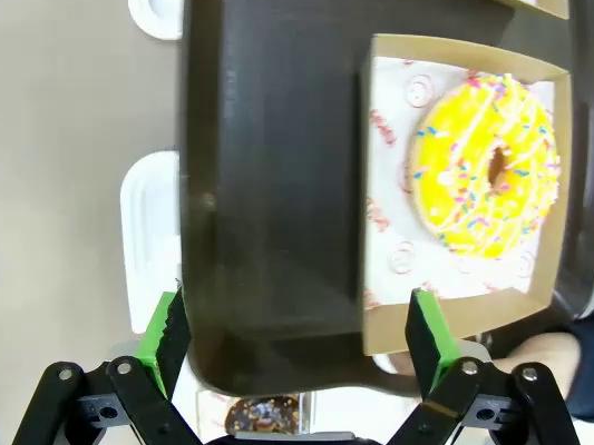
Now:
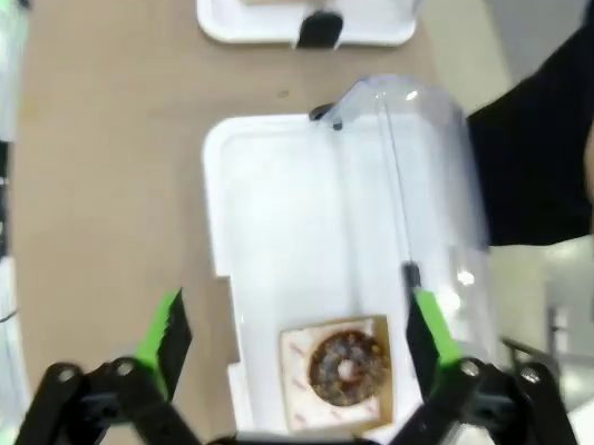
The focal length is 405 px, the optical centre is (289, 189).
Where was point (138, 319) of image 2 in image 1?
[65, 350]
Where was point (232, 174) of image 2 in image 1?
[156, 217]
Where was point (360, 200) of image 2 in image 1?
hidden
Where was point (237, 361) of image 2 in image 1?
hidden
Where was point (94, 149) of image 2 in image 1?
[10, 172]
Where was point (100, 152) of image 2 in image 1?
[17, 177]
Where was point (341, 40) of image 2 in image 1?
hidden
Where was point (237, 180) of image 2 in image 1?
[162, 225]
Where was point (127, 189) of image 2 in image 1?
[45, 221]
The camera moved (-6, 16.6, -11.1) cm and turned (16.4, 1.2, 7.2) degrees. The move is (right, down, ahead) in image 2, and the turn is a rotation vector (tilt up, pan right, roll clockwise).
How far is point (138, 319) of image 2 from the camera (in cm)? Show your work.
In image 1: (65, 350)
Lens distortion: too large to triangulate
Estimated depth ≈ 41.9 cm
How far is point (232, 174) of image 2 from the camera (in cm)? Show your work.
In image 1: (156, 217)
Lens distortion: small
With the camera's turn undone = (156, 217) rotated by (-16.4, -1.2, -7.2) degrees = (149, 359)
Parallax in y = 359 − 174 = 185 px
Pixels from centre = 359 − 189 = 170 px
Depth = (focal length × move down − pixels from centre × move ahead) / parallax = (405 × 16.6 − 170 × (-11.1)) / 185 = (6723 − (-1887)) / 185 = 8610 / 185 = 46.5 cm
